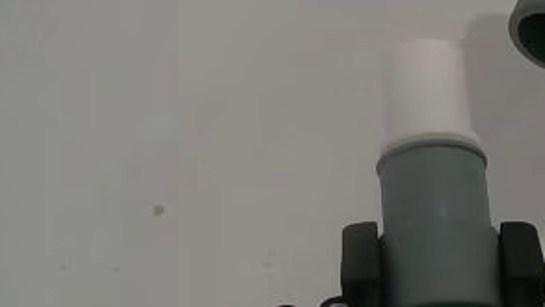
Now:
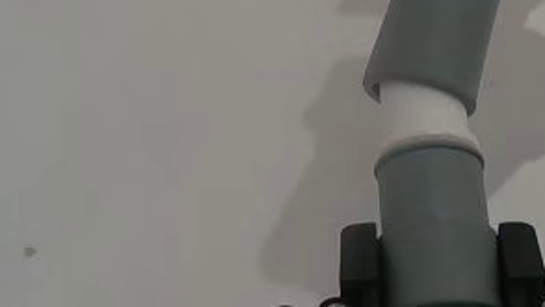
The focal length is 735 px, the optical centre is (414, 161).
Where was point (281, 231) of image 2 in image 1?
hidden
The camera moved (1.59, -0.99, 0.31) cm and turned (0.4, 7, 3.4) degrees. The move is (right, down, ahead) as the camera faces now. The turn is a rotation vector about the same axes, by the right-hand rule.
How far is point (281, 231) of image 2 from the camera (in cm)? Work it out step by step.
Match in image 1: hidden, so can't triangulate
Depth by eye ≈ 28.8 cm
